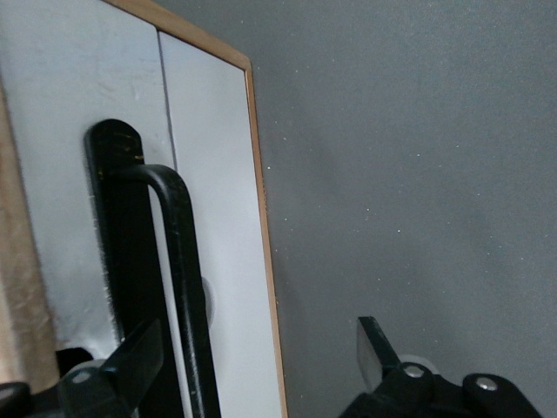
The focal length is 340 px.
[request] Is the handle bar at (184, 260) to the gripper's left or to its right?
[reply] left
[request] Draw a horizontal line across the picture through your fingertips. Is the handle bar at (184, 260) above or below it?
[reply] above
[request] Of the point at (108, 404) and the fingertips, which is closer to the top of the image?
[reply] the fingertips
